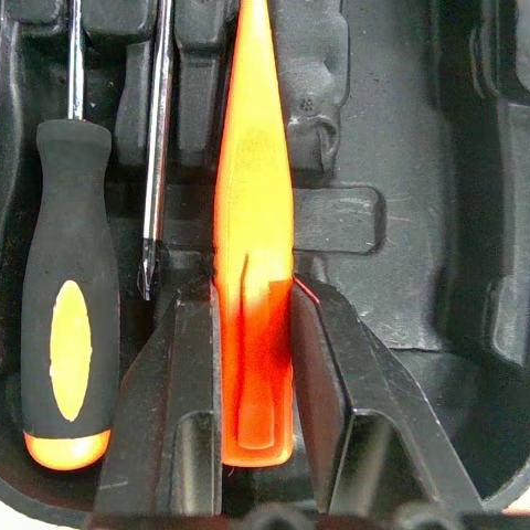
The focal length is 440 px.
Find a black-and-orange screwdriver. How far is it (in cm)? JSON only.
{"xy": [67, 332], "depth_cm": 9.9}
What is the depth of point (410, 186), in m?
0.12
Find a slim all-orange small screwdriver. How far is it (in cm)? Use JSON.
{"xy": [252, 199], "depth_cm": 9.1}
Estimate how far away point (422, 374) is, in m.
0.12
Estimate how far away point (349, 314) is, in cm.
7.7
